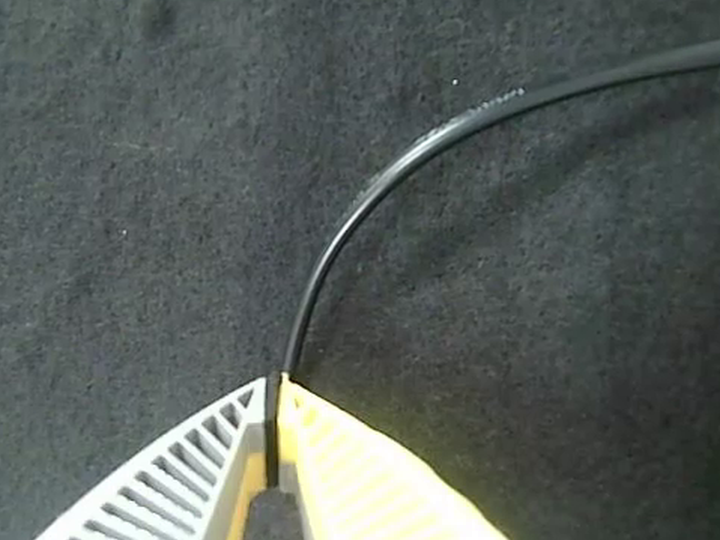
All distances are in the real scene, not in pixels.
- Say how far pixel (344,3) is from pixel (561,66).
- 45 millimetres.
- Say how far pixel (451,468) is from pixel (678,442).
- 39 millimetres.
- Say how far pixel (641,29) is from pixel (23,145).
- 133 millimetres.
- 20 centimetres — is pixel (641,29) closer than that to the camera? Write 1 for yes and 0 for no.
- 1
